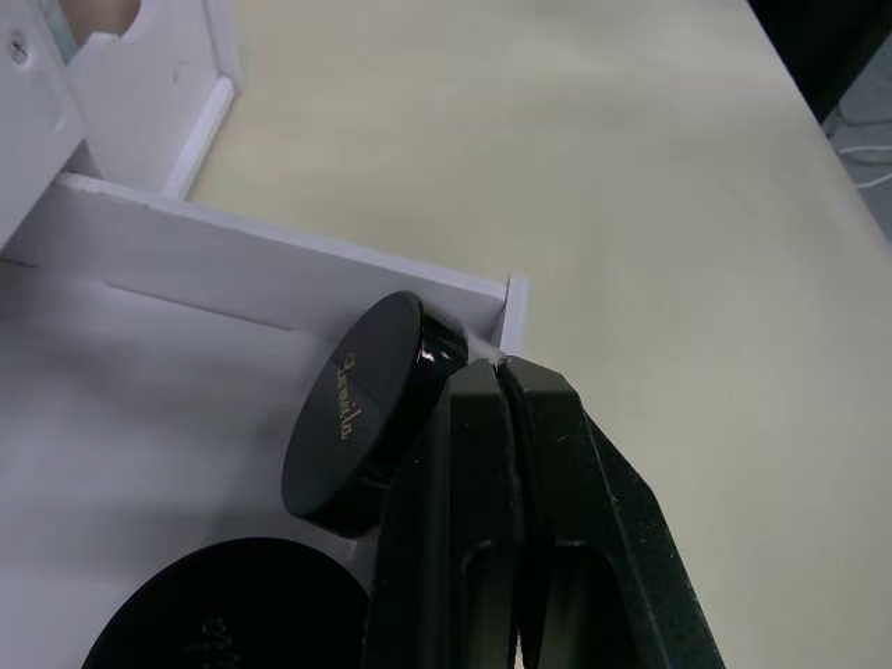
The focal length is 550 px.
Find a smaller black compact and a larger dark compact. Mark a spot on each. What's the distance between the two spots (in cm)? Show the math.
Smaller black compact: pixel (365, 413), depth ≈ 10.5 cm
Larger dark compact: pixel (208, 615), depth ≈ 9.9 cm
Difference in the image plane ≈ 4.6 cm
Depth difference = 10.5 - 9.9 = 0.6 cm
Distance = √(difference in the image plane² + depth difference²) = √(4.6² + 0.6²) = 4.6 cm
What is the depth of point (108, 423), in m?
0.15
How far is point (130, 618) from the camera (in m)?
0.10
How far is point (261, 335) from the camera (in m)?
0.17
